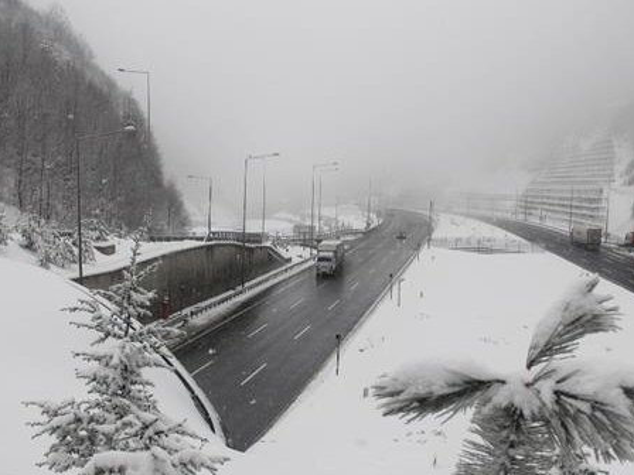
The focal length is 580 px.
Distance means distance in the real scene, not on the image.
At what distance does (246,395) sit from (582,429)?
2957 cm

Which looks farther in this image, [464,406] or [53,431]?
[53,431]

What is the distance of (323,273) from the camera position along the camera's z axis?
6204 centimetres

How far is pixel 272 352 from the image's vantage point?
36999 mm

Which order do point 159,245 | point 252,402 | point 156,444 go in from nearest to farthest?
point 156,444 < point 252,402 < point 159,245

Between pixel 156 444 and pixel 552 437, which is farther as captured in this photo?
pixel 156 444

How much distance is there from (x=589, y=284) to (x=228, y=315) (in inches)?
1757

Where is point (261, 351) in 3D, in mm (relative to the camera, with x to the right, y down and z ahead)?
(-3613, 7299, 37058)

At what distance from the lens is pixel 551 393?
5.59 ft

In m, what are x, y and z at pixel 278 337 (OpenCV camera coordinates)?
(-2.74, 6.94, 40.29)

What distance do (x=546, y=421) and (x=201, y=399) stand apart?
59.6 ft

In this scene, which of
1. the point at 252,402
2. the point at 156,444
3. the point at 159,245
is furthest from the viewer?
the point at 159,245

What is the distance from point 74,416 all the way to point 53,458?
505 millimetres

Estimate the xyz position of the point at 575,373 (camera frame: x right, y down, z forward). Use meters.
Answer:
(0.75, 0.40, 1.72)

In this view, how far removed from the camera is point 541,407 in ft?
5.67

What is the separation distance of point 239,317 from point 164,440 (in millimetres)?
39435

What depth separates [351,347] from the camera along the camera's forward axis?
125 ft

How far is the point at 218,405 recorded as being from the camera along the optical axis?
2829 centimetres

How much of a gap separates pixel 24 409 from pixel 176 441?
7429 mm

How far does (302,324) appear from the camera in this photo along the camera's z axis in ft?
143

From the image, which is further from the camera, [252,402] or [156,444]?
[252,402]

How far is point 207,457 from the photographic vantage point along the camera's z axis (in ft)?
19.6

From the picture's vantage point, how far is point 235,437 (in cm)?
2483
